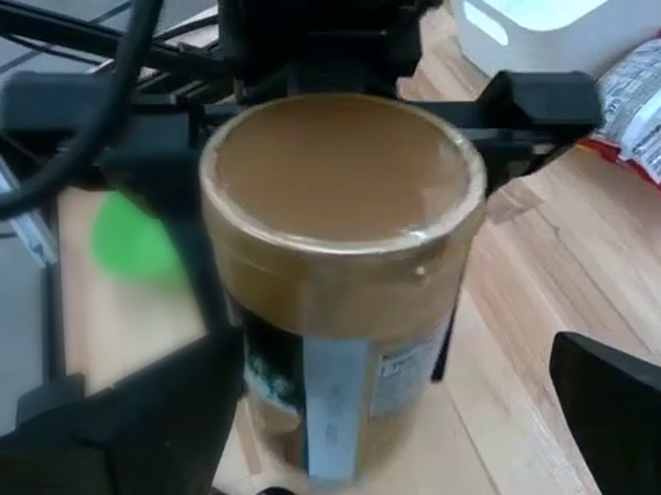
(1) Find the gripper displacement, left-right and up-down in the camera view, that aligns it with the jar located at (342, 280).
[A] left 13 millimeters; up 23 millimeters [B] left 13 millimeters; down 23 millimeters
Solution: A
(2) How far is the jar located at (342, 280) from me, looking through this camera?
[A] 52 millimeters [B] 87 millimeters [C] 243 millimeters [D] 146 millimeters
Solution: B
